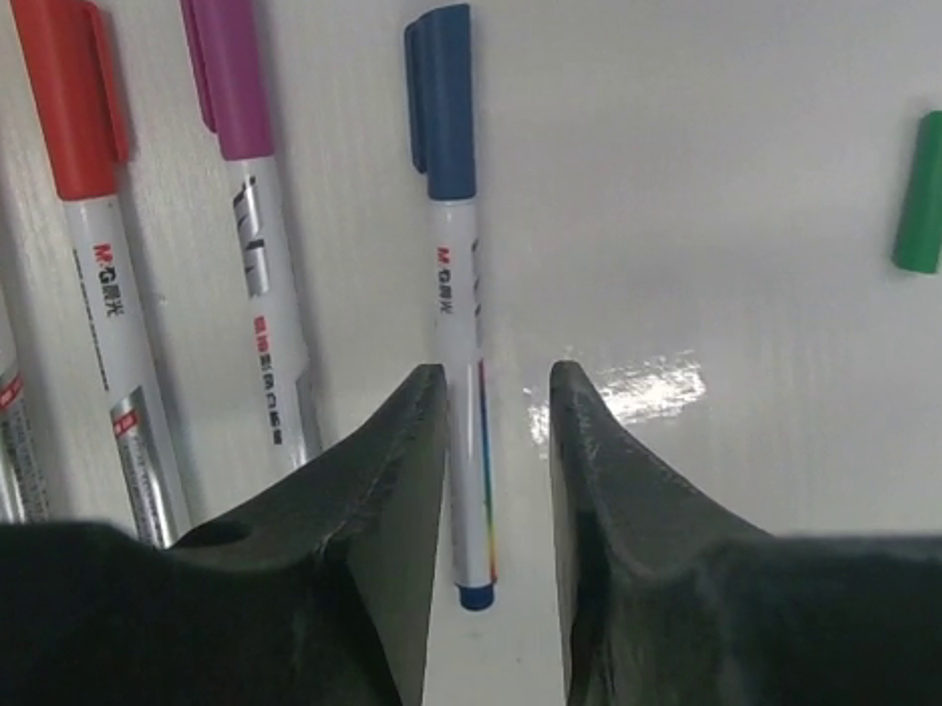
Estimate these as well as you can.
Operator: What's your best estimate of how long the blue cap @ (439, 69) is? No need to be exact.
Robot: Roughly 4 centimeters
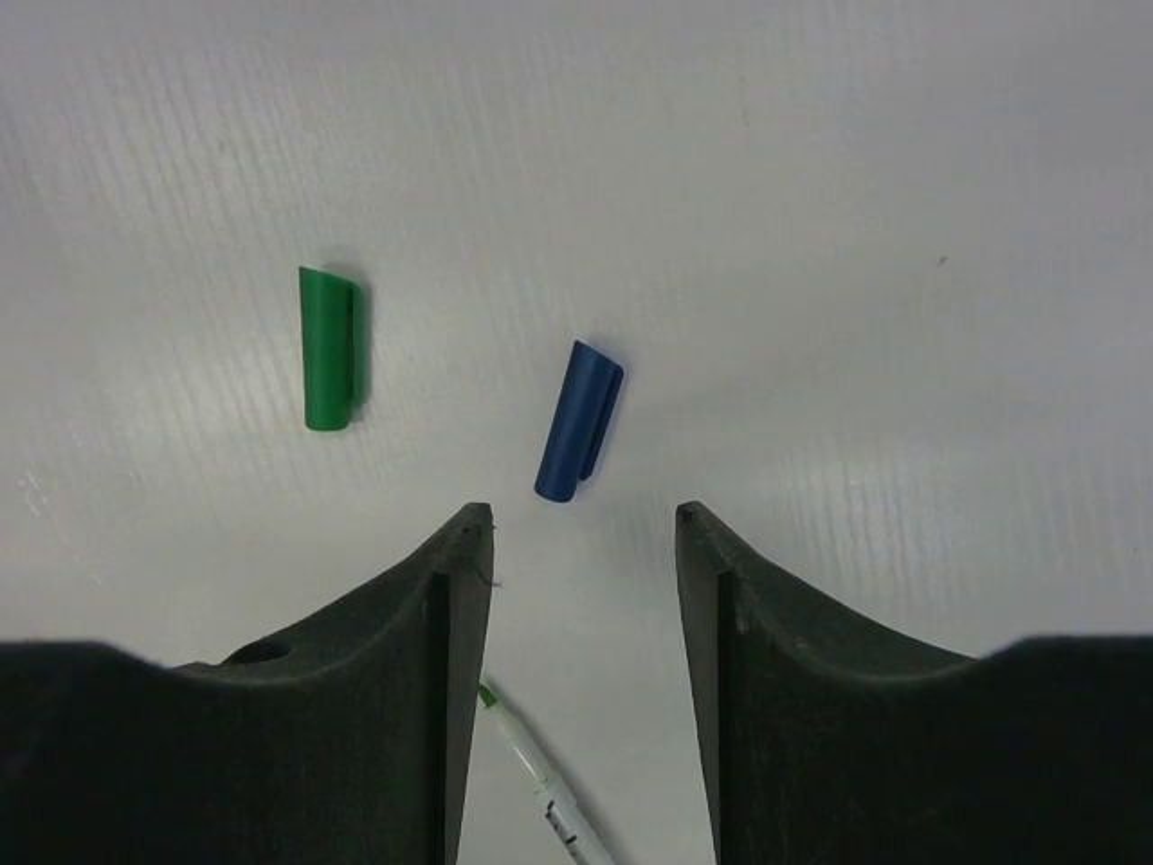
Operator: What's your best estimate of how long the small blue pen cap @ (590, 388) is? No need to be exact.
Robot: Roughly 4 centimeters
